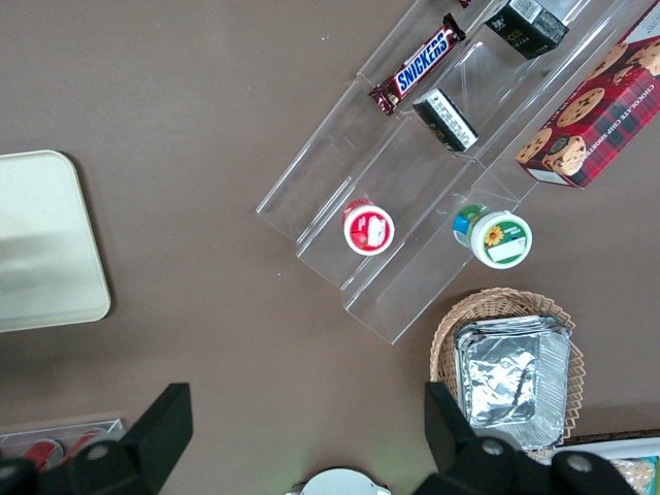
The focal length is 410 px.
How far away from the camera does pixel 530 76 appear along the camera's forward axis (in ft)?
1.788

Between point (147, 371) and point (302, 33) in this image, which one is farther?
point (147, 371)

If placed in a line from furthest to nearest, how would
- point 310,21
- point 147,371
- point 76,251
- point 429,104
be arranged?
point 147,371 → point 76,251 → point 310,21 → point 429,104

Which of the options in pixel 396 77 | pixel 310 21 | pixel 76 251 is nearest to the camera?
pixel 396 77

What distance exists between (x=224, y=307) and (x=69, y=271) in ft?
0.747

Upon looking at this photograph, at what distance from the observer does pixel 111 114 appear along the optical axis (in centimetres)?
55.7

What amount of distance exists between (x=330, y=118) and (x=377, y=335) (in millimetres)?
340

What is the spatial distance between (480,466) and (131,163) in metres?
0.599

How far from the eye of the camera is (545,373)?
2.032 ft

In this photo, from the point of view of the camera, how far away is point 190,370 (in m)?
0.655

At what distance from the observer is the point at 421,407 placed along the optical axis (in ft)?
2.263

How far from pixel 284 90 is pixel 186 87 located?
0.130 metres

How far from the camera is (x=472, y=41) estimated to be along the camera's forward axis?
0.548 metres

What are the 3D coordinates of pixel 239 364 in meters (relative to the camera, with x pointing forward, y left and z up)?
(0.656, 0.155, -0.193)

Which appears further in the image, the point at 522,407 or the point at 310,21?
the point at 522,407

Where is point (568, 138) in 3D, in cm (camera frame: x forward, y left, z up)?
(37.3, -21.1, 9.6)

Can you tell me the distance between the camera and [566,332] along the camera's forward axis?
59.0 cm

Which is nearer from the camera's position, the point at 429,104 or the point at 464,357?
the point at 429,104

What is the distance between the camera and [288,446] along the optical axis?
69.7 cm

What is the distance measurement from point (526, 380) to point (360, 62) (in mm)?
519

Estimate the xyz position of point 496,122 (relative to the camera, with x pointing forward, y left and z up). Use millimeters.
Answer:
(566, -221, 169)

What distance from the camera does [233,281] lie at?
623 mm

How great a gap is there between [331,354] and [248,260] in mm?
202
